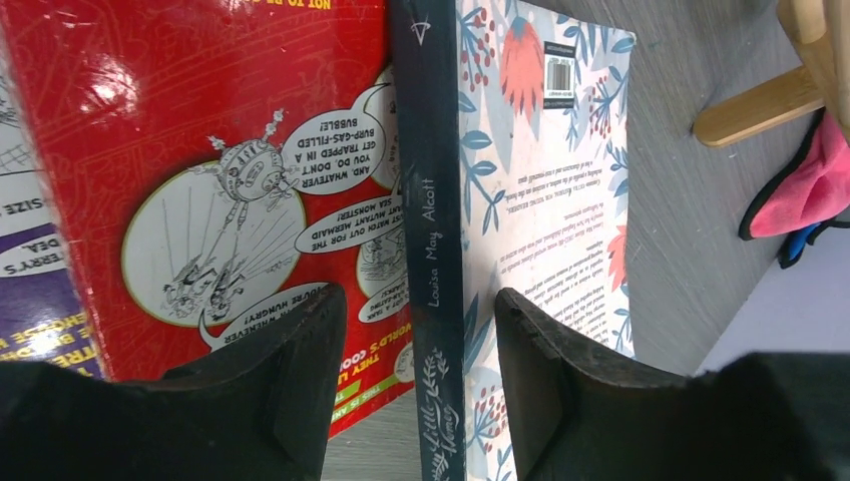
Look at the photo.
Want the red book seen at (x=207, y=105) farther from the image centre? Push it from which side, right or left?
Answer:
Right.
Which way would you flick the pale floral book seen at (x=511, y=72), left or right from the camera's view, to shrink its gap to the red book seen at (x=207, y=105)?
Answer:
Left.
